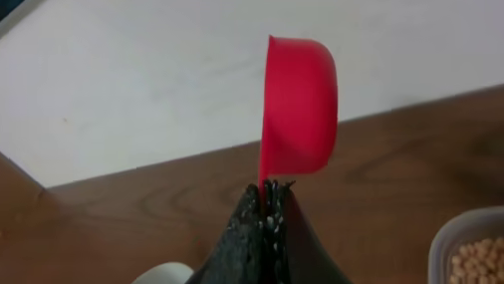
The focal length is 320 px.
The scoop at [294, 117] sits on which side of the fingers, left or right?
=> right
if the hand moves 4 cm straight ahead, does it still fall short of the scoop at [294, 117]
=> no
In the gripper's own coordinates, how far up or down is the scoop at [294, 117] from its approach axis?
=> up: 2.7 cm
